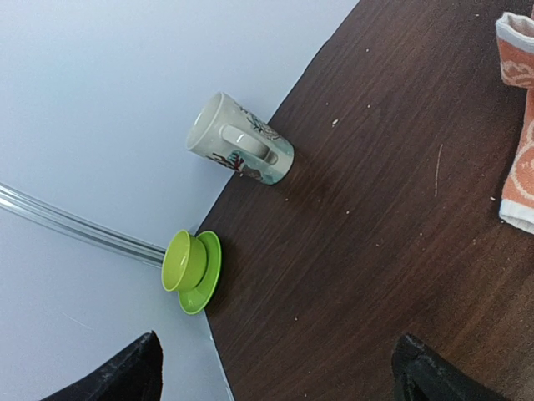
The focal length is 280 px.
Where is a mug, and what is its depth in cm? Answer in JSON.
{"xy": [229, 135], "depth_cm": 31.1}
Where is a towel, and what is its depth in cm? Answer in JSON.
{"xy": [516, 206], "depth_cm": 15.1}
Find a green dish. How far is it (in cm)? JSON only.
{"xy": [193, 300], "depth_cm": 45.3}
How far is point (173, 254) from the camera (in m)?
0.508
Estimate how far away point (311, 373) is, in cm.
24.9
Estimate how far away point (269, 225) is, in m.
0.396
